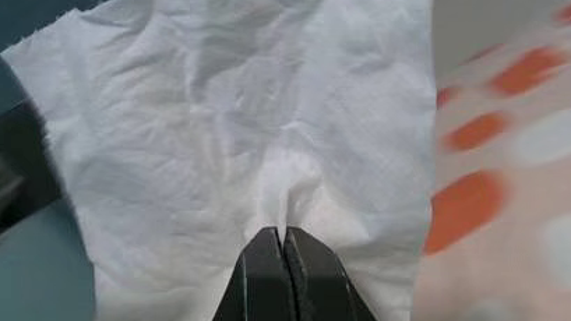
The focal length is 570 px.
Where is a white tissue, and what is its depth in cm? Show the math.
Pixel: (251, 92)
Edge pixels: (82, 235), (432, 170)
Span in pixels = sqrt((432 - 82)**2 + (235 - 170)**2) = 356 px
Real span ~ 7.9 cm
Depth = focal length * real span / span in pixels = 570 * 7.9 / 356 = 12.6 cm
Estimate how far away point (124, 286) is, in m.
0.130
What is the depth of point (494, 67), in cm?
48.5
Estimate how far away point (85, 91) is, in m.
0.125
